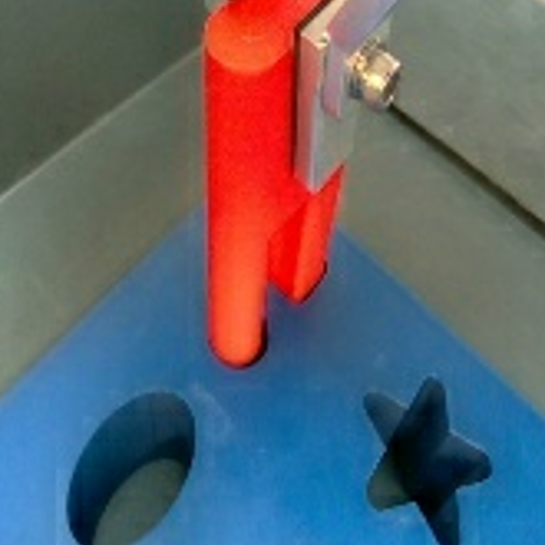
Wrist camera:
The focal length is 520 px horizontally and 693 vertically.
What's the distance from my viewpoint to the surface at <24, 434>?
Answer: 6.6 inches
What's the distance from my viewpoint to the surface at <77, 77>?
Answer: 11.2 inches
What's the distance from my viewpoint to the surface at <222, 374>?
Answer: 7.4 inches
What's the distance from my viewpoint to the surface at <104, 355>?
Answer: 7.3 inches
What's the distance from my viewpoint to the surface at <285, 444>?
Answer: 7.0 inches
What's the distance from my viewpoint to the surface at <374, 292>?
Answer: 8.3 inches
